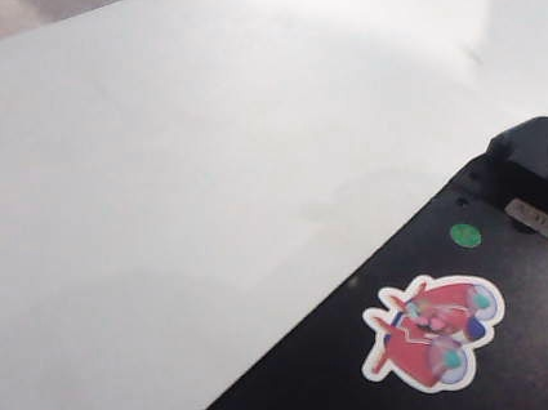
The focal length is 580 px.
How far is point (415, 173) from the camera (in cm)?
24.2
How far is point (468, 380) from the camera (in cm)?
15.8
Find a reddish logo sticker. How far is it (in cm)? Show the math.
Location: (433, 324)
Endpoints: (375, 332), (492, 335)
Size in pixels = √((492 - 375)² + (335 - 332)²) = 117 px
Actual size ≈ 3.5 cm
Depth = focal length · actual size / size in pixels = 580 · 3.5 / 117 = 17.4 cm
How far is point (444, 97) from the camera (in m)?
0.276
